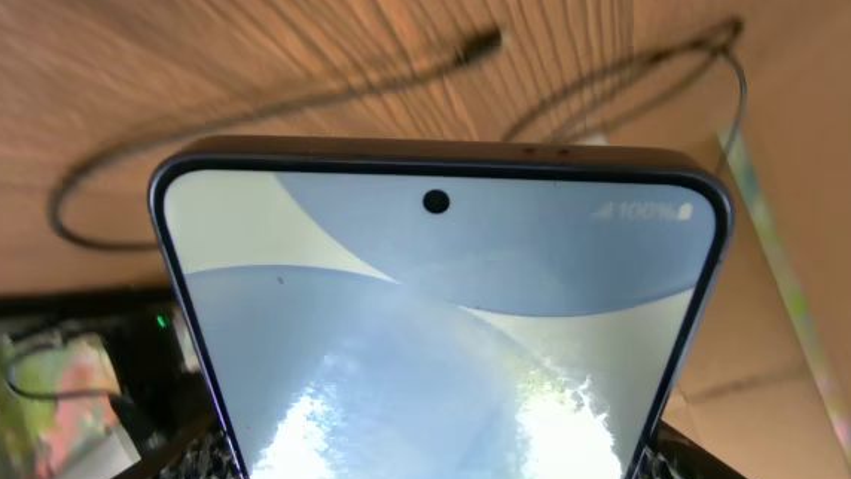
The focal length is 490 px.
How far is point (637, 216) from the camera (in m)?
0.062
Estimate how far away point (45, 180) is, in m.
0.225
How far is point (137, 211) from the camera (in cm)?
29.7
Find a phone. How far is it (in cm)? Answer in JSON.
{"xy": [441, 290], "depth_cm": 6.9}
